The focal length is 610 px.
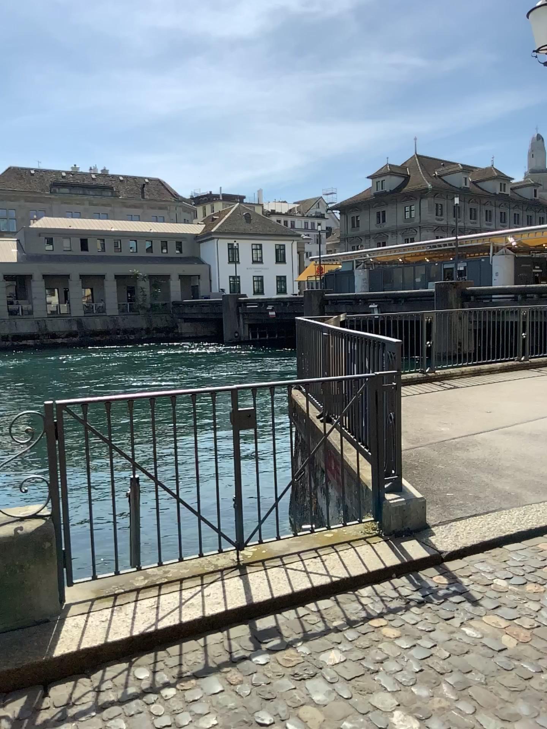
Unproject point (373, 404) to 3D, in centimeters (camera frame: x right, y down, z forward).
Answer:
(65, 28, 399)

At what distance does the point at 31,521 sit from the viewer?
2924mm

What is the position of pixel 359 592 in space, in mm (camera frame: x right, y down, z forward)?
(438, 1194, 3148)

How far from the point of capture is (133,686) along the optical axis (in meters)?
2.49

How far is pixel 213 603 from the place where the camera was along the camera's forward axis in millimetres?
3098

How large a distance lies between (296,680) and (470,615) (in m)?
0.92

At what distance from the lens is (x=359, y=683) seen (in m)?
2.39

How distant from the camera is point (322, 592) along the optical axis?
10.4 ft

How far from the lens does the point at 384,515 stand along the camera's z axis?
3891 mm

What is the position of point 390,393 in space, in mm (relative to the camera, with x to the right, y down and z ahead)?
(769, 204, 4031)

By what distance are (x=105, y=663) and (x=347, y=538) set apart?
164 centimetres

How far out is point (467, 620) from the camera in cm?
278

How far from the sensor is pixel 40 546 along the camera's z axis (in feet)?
9.66

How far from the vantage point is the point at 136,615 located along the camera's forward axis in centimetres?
301
